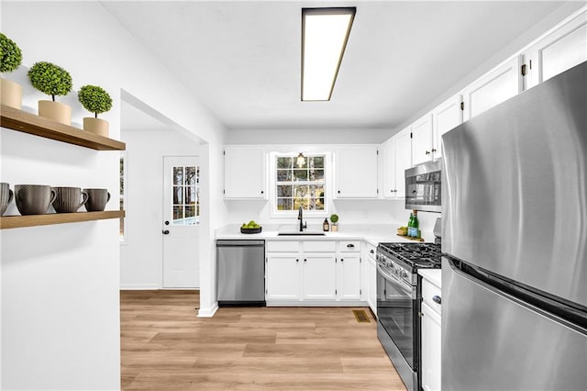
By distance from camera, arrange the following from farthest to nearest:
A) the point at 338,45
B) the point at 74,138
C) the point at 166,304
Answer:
1. the point at 166,304
2. the point at 338,45
3. the point at 74,138

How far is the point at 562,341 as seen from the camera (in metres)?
0.68

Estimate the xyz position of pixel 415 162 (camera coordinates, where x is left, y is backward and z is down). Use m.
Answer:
(-1.24, -3.02, -0.33)

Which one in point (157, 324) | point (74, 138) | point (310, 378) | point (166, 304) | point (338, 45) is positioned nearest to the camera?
point (74, 138)

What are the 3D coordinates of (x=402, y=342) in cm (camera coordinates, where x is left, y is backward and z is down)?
(-83, -229, 113)

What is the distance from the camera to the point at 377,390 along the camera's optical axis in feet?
7.22

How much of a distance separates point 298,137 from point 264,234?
161 centimetres

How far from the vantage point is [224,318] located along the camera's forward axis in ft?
11.7

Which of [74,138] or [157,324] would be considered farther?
[157,324]

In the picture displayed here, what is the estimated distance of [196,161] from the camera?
478 centimetres

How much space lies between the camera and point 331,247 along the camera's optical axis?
393cm

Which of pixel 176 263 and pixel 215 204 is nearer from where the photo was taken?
pixel 215 204

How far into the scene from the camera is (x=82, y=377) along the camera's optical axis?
1.52m

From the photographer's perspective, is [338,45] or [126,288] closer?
[338,45]

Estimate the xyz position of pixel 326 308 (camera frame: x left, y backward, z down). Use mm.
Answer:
(-434, -3881, 1468)

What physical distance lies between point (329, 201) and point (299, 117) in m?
1.39

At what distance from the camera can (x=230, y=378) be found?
2365 mm

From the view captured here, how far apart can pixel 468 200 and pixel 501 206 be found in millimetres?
187

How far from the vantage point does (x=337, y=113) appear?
12.6 feet

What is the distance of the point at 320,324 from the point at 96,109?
296 cm

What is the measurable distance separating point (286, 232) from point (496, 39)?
10.6 ft

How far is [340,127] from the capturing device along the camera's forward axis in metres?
4.55

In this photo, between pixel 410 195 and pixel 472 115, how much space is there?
3.79 ft
